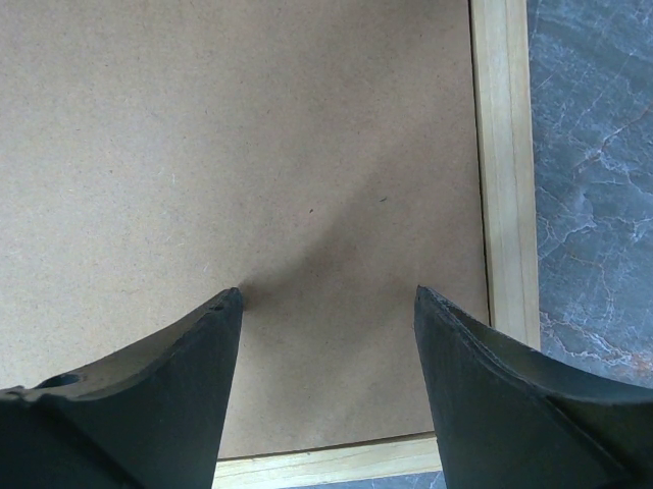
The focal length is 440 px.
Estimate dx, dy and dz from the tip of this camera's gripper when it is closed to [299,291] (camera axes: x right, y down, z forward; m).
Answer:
(-0.010, -0.001, 0.010)

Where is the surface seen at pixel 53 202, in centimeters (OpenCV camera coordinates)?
(-9.5, -1.5, 15.4)

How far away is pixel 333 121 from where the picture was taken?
0.147 metres

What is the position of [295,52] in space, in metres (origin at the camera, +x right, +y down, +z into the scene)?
(-0.010, -0.062, 0.142)

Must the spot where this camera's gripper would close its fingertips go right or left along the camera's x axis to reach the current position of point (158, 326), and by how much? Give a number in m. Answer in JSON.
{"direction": "left", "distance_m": 0.062}

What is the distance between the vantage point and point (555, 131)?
0.147m

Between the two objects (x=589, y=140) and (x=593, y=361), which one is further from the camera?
(x=593, y=361)

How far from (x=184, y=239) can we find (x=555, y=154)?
0.132 metres

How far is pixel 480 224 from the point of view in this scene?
152mm

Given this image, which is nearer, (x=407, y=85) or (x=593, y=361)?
(x=407, y=85)

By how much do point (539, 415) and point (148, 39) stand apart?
0.488 feet

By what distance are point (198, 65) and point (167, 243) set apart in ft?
0.201

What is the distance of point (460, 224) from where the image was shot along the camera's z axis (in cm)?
15.2

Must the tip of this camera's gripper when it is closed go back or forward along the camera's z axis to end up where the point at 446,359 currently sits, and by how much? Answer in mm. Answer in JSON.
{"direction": "back", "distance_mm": 41}

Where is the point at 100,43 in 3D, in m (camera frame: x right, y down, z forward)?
(-0.073, -0.065, 0.142)

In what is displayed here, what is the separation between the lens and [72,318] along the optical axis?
163 mm

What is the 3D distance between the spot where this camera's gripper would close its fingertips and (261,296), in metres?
0.026

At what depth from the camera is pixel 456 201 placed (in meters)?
0.151

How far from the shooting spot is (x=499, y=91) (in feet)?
0.463

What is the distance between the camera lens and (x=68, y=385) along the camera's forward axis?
7.0cm

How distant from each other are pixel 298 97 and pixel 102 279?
96 millimetres

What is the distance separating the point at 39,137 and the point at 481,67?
0.148 metres

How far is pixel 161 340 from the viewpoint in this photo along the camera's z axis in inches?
3.84

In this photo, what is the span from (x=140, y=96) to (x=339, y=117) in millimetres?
66
